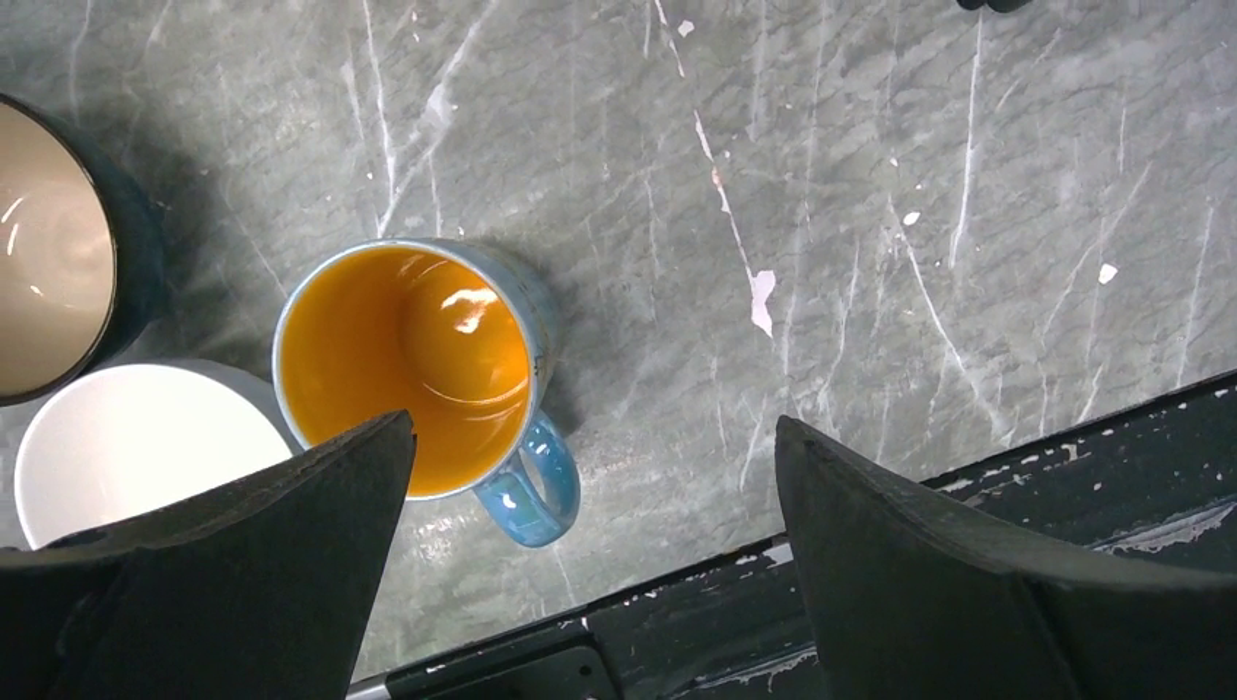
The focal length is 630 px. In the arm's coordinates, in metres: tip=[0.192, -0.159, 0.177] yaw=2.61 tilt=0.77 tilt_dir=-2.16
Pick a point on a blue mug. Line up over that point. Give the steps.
Blue mug: pixel (419, 331)
Spot straight below the gripper: (587, 349)
Offset right in the picture ≈ -0.081 m
Offset up in the picture ≈ 0.009 m
Picture right, in the arm's axes = (cos(yaw), sin(yaw)) = (cos(2.61), sin(2.61)) = (-0.862, 0.507)
Picture up, in the arm's axes = (-sin(yaw), cos(yaw)) = (-0.507, -0.862)
Move = offset right × picture right + offset up × picture up = -0.081 × (-0.862, 0.507) + 0.009 × (-0.507, -0.862) = (0.065, -0.049) m
New position = tip + move = (0.192, -0.159) + (0.065, -0.049) = (0.257, -0.208) m
Length of the move = √(0.065² + (-0.049)²) = 0.081 m
Lined up already (within 0.02 m)? 0.081 ≥ 0.02, so no
